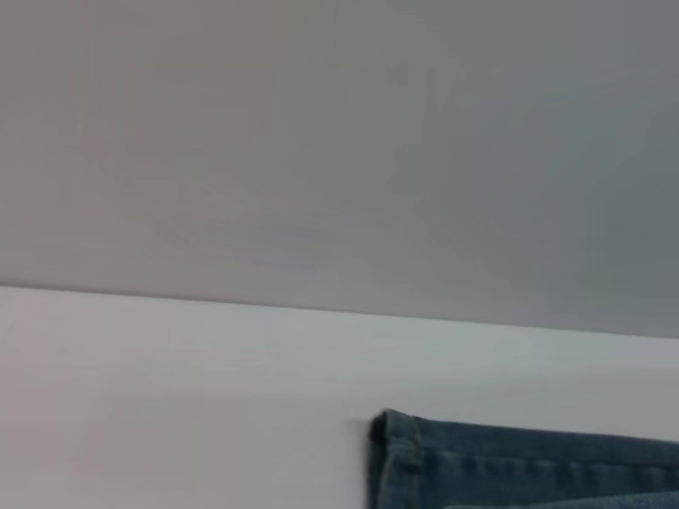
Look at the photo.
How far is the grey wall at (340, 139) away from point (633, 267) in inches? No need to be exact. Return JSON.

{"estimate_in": 8}

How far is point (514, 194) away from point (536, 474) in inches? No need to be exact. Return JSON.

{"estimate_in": 6}

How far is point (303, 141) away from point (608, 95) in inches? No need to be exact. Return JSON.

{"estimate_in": 6}

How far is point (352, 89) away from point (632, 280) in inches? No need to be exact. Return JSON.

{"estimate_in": 9}

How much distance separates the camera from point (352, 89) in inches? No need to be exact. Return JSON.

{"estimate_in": 12}

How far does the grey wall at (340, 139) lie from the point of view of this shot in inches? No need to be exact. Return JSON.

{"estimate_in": 13}

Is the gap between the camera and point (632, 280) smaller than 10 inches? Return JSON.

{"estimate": false}

